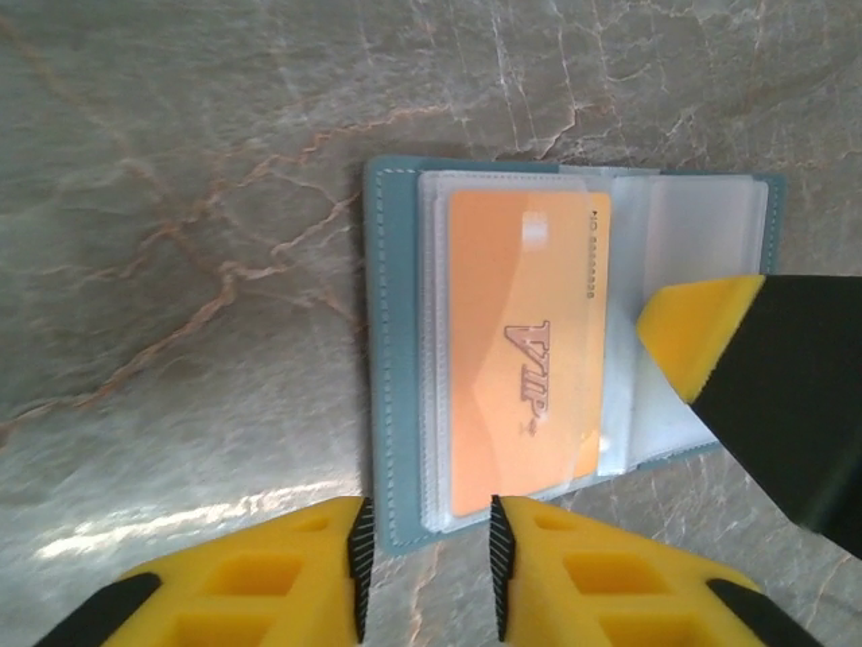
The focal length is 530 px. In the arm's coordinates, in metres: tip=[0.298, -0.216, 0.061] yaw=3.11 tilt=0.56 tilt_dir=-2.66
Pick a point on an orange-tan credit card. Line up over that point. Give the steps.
Orange-tan credit card: at (528, 250)
Going straight down, the gripper lands at: (339, 428)
Gap right in the picture ≈ 0.051 m
Gap up in the picture ≈ 0.044 m
Picture right, in the arm's axes = (cos(yaw), sin(yaw)) = (cos(3.11), sin(3.11)) = (-1.000, 0.032)
Picture up, in the arm's axes = (-sin(yaw), cos(yaw)) = (-0.032, -1.000)
Move = gap right × picture right + gap up × picture up = 0.051 × (-1.000, 0.032) + 0.044 × (-0.032, -1.000) = (-0.052, -0.042) m
New position = tip + move = (0.298, -0.216) + (-0.052, -0.042) = (0.246, -0.258) m
Length of the move = √((-0.052)² + (-0.042)²) = 0.067 m
Already lined up (within 0.02 m)? 0.067 ≥ 0.02, so no
